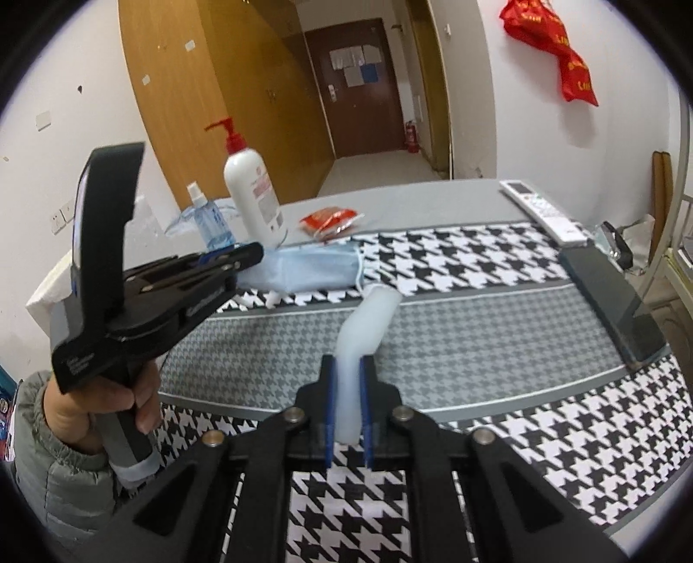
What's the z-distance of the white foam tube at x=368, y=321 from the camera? Roughly 0.147 m
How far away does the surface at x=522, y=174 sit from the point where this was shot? Roughly 1.005 m
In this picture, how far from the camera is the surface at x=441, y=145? Roughly 2.261 m
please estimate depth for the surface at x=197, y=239 Roughly 0.492 m
